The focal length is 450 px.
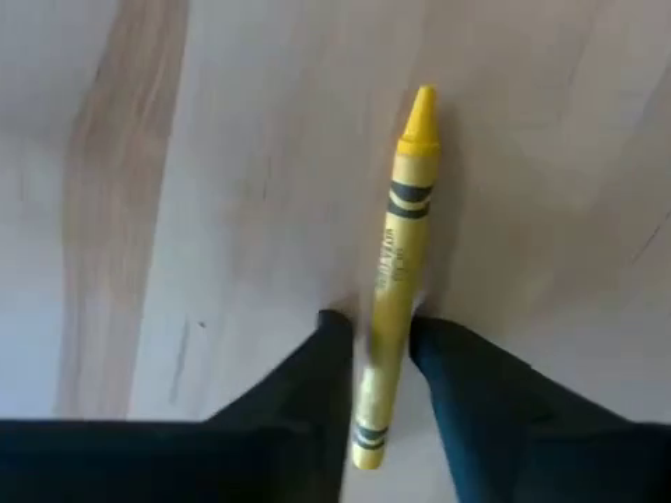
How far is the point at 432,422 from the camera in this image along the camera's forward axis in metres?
0.109

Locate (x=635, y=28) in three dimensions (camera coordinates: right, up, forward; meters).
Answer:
(0.050, 0.037, 0.073)

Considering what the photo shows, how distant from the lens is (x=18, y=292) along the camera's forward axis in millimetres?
108

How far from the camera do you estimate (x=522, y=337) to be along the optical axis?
0.319 feet

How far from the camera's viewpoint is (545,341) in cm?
9.7

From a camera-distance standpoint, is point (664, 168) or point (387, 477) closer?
point (664, 168)

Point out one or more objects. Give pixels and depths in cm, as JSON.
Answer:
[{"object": "yellow crayon", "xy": [397, 238], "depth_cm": 8.3}]

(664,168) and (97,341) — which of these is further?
(97,341)

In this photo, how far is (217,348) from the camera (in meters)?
0.108

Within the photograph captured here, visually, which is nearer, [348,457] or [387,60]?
[387,60]

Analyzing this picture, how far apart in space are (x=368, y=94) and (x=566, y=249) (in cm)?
5.0

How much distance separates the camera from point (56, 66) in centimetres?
8.7

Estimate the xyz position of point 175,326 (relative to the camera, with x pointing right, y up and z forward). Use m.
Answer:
(-0.037, -0.017, 0.107)

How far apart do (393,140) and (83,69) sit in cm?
6.0

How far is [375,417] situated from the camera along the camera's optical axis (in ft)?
0.330

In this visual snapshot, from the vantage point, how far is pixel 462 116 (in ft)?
0.268

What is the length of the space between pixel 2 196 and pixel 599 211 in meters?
0.123

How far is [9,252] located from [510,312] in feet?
0.369
